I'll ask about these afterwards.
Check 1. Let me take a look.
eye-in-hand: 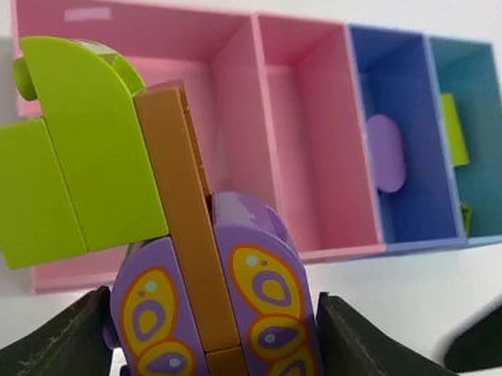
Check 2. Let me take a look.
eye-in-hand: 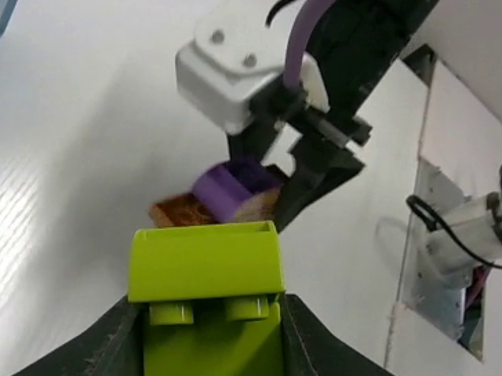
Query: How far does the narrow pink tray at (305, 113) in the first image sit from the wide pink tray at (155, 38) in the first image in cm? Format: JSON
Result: {"result_cm": 13.6}
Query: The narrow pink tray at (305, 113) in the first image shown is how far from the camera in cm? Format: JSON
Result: {"result_cm": 44.4}
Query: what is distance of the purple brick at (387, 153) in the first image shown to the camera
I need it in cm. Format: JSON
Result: {"result_cm": 43.6}
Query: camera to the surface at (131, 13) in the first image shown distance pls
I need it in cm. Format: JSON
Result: {"result_cm": 33.9}
